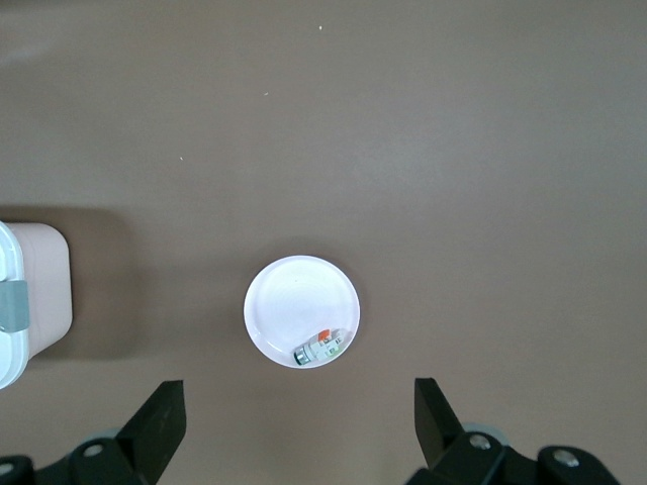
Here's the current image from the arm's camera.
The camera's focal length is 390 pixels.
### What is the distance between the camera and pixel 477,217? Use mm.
Approx. 620 millimeters.

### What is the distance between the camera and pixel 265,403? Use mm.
Approx. 660 millimeters.

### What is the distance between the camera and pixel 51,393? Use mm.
Approx. 665 millimeters.

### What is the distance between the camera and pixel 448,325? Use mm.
Approx. 639 millimeters.

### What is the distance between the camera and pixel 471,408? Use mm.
Approx. 653 millimeters.

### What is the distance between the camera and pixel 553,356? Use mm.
Approx. 640 millimeters.

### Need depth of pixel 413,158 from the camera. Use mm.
Approx. 612 millimeters.

